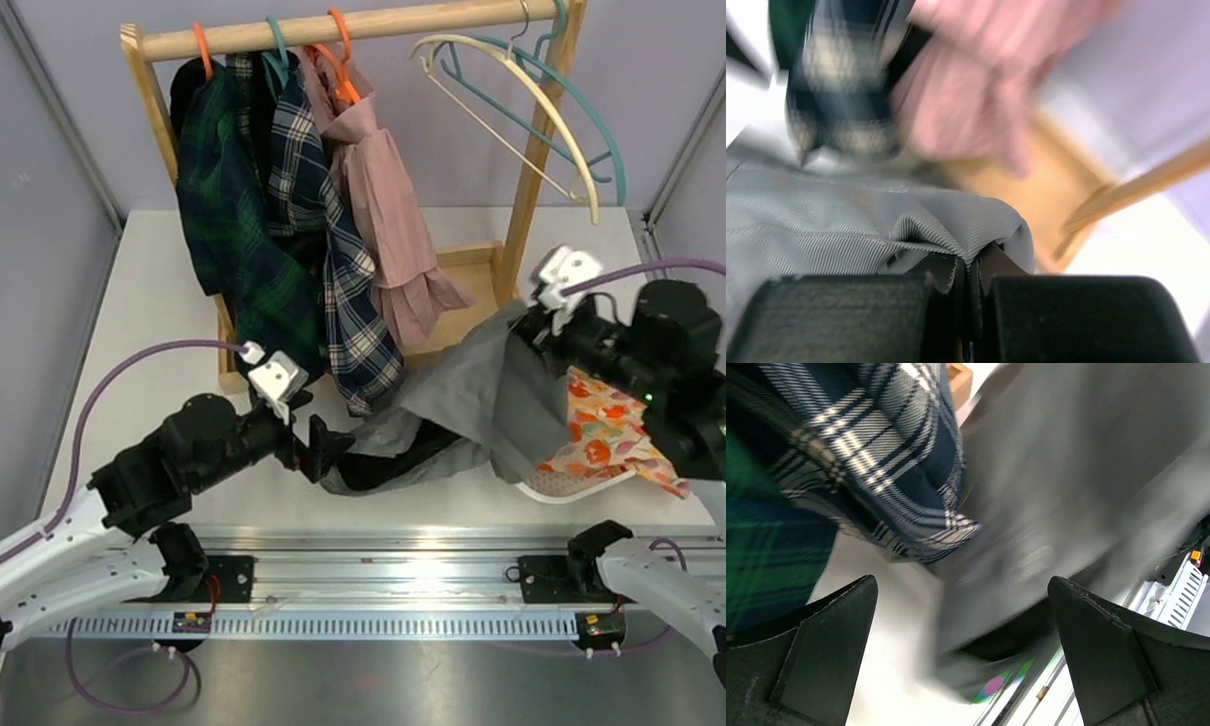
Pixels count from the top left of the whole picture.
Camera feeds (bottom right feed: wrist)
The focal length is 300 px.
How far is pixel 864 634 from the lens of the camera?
134 millimetres

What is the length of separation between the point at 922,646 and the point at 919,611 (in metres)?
0.04

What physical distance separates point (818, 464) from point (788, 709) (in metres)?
0.14

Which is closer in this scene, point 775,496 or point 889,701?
point 775,496

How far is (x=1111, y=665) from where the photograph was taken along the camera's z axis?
0.09m

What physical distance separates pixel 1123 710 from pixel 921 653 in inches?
11.42

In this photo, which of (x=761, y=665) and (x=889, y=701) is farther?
(x=889, y=701)

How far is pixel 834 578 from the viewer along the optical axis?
36.2 centimetres

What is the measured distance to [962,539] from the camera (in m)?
0.20

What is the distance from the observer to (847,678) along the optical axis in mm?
113

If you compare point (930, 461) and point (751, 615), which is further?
point (751, 615)

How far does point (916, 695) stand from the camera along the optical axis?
326mm

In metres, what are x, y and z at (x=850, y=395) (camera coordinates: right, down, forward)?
(-0.045, -0.058, 0.112)

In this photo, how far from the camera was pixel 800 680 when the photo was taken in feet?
0.27

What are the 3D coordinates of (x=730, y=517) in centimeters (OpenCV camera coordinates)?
(-9.5, -1.2, 11.6)

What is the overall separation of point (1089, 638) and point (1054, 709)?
0.29 m

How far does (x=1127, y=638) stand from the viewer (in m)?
0.08

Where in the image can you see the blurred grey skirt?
(1066, 477)
